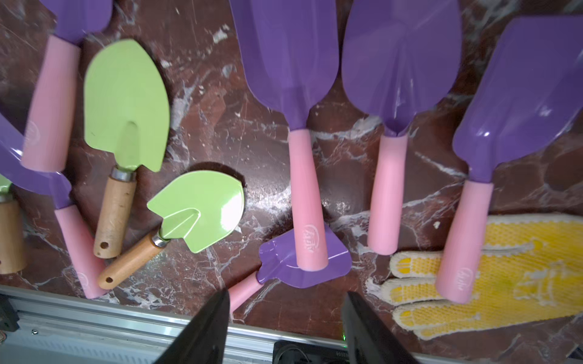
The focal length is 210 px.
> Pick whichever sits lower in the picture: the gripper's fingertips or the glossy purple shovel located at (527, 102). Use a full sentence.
The gripper's fingertips are lower in the picture.
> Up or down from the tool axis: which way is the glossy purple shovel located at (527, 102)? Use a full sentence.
For pointing at the glossy purple shovel located at (527, 102), the required vertical shift in the gripper's frame is up.
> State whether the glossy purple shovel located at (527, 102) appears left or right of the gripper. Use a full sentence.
Compared with the jaws, the glossy purple shovel located at (527, 102) is off to the right.
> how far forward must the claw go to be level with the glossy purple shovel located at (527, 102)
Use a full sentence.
In the gripper's forward direction, the gap from the tips to the glossy purple shovel located at (527, 102) measures 86 millimetres.
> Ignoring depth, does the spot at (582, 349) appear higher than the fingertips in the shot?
No.
